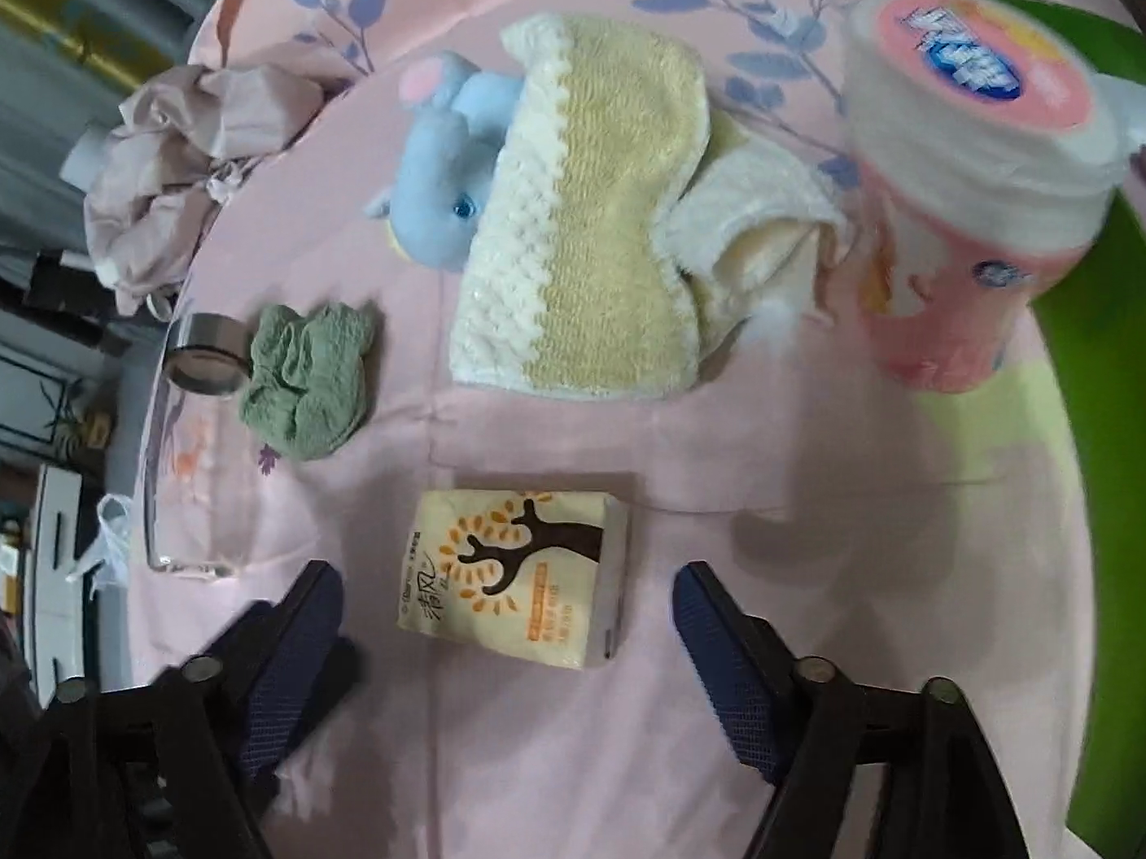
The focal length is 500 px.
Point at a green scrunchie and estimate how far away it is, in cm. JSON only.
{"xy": [308, 393], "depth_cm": 24.2}
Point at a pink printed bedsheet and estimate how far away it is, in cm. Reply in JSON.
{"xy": [553, 771], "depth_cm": 14.3}
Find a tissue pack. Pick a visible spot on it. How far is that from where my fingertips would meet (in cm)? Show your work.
Where the fingertips would meet: at (511, 570), depth ≈ 12.9 cm
Tissue pack: at (516, 580), depth ≈ 14.5 cm
Ahead = object depth - fingertip depth = 14.5 - 12.9 = 1.6 cm
Right of the fingertips ≈ 0.2 cm
Down from the fingertips ≈ 0.8 cm
Distance = √(ahead² + right² + down²) = √(1.6² + 0.2² + 0.8²) = 1.8 cm
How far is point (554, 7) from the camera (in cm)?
27.5
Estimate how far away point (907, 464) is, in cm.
11.4
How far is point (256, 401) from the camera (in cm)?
26.7
